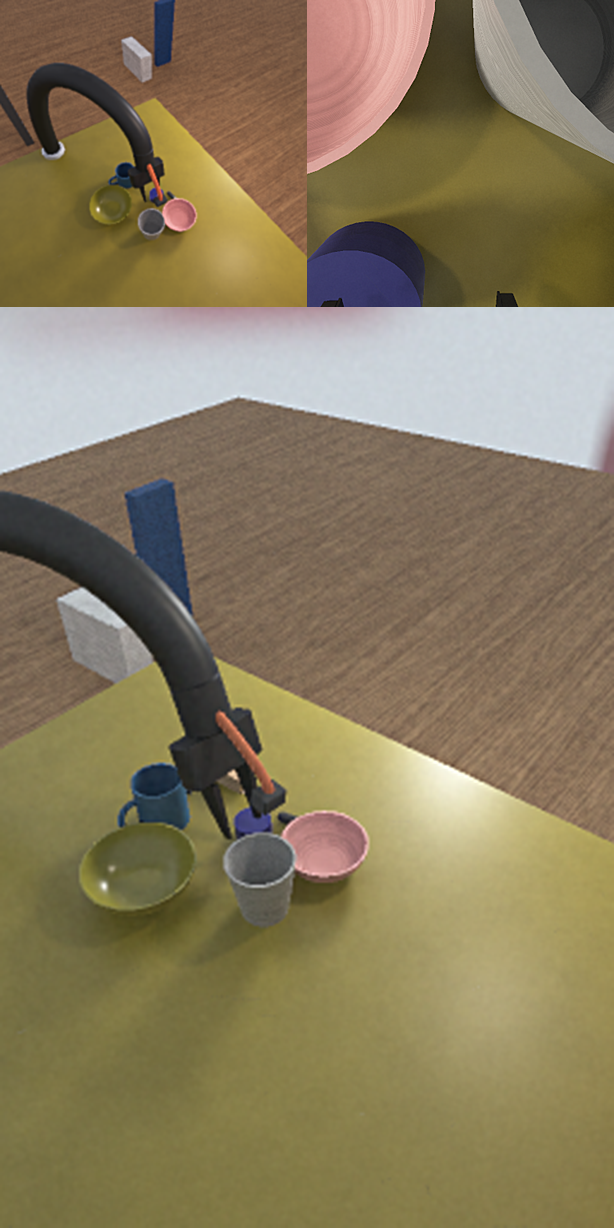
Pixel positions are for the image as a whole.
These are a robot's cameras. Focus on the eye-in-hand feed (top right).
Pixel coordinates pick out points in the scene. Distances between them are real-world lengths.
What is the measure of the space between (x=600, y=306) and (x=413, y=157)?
0.127m

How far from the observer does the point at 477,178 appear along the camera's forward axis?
5.27 inches

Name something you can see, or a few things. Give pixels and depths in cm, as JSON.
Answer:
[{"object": "bowl", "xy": [332, 76], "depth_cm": 11.9}, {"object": "cylinder", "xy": [359, 270], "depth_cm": 10.4}, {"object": "cup", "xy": [592, 65], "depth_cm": 12.8}]

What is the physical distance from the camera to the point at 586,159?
0.450 ft

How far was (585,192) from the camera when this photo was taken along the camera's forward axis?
13.9 centimetres

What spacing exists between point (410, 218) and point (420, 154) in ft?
0.103

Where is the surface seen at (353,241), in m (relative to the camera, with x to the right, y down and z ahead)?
(-0.042, 0.035, 0.111)

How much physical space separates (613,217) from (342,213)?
0.441ft

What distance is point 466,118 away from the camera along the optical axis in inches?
5.12

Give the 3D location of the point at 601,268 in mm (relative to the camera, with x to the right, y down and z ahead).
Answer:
(74, 61, 145)

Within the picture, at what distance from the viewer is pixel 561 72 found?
0.417 ft

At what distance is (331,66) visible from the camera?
119mm

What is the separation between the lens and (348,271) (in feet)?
0.339

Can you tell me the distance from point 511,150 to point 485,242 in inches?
1.87

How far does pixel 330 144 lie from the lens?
0.097 m
